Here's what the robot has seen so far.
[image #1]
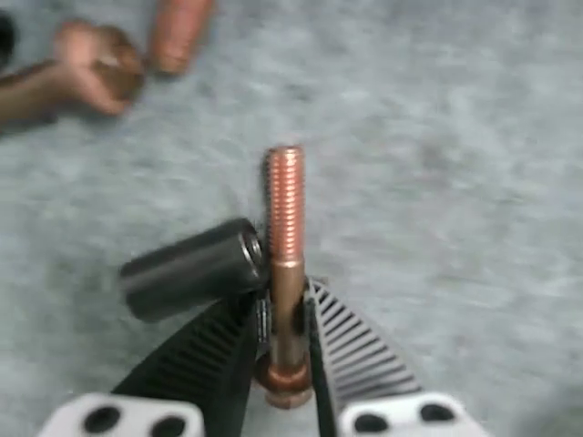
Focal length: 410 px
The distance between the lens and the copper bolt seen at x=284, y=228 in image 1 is 0.109 m.
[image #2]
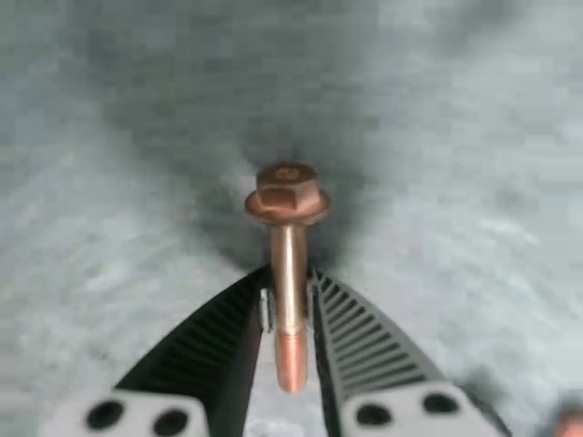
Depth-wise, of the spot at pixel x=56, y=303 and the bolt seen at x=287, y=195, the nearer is the bolt seen at x=287, y=195.
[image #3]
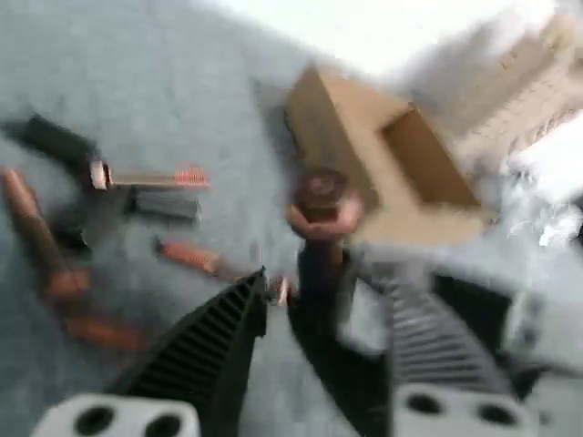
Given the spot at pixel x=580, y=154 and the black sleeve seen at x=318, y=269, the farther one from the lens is the spot at pixel x=580, y=154.
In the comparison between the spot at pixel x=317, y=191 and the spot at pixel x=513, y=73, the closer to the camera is the spot at pixel x=317, y=191.
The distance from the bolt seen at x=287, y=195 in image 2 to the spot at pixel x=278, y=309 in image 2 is 0.037 m.
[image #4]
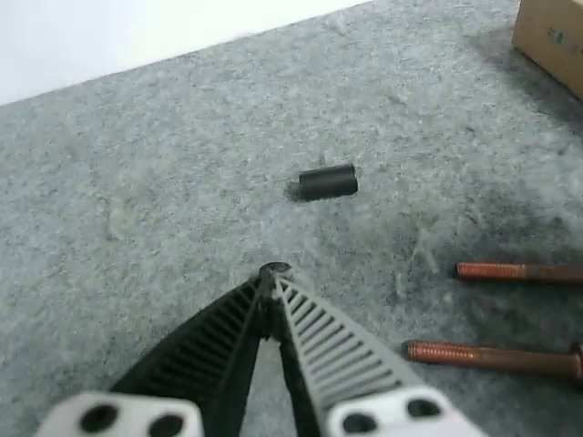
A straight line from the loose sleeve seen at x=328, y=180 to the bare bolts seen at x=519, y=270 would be 0.110 m long.
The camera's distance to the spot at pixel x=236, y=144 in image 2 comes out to 0.103 m.
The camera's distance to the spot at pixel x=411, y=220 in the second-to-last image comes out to 0.288 m.
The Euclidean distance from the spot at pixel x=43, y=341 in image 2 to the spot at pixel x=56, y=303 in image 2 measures 0.016 m.
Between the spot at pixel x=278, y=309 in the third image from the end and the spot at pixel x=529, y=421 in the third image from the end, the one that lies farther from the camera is the spot at pixel x=529, y=421 in the third image from the end.
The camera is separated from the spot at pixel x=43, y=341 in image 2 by 0.128 m.
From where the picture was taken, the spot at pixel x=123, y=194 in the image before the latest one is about 0.201 m away.
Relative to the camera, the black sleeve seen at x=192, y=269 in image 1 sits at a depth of 0.113 m.
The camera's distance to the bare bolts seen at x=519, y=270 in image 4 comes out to 0.194 m.
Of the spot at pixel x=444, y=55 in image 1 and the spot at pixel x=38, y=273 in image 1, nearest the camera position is the spot at pixel x=444, y=55 in image 1.
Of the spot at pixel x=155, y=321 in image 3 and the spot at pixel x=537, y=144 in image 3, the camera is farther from the spot at pixel x=537, y=144 in image 3.
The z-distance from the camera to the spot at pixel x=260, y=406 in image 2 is 0.136 m.
